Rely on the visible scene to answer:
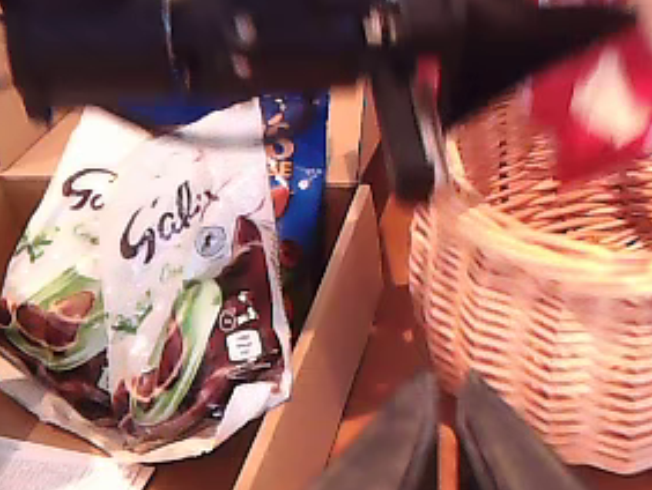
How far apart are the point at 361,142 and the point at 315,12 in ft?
0.70

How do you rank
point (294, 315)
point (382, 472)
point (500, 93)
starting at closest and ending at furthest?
point (382, 472) → point (500, 93) → point (294, 315)

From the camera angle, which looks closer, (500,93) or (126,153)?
(500,93)

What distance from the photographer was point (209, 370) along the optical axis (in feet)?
1.32

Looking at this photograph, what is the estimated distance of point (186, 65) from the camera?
32.1 cm

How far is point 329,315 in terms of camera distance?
443 mm

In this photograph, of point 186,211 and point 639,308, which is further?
point 186,211

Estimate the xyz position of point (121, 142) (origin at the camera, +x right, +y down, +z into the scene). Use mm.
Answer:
(-97, -49, 508)

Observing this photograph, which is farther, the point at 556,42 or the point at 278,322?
the point at 278,322

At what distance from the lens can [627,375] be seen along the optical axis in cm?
37.5

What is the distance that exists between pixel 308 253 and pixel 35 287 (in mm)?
132

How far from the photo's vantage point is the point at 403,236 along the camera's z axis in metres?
0.56

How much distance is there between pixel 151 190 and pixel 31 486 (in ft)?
0.45

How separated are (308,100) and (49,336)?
0.530 feet

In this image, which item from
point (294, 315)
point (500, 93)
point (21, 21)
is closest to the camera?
point (21, 21)

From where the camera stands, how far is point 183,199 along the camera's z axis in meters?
0.43

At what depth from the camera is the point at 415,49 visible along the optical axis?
1.022 feet

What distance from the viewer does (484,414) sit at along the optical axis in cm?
11.6

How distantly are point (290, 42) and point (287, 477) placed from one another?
17.1cm

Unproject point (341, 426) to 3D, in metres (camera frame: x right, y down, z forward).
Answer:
(0.007, 0.080, 0.470)

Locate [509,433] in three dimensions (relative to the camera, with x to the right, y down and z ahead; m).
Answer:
(0.019, 0.020, 0.110)

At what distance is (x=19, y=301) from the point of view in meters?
0.51

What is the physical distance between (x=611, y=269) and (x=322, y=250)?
7.27 inches
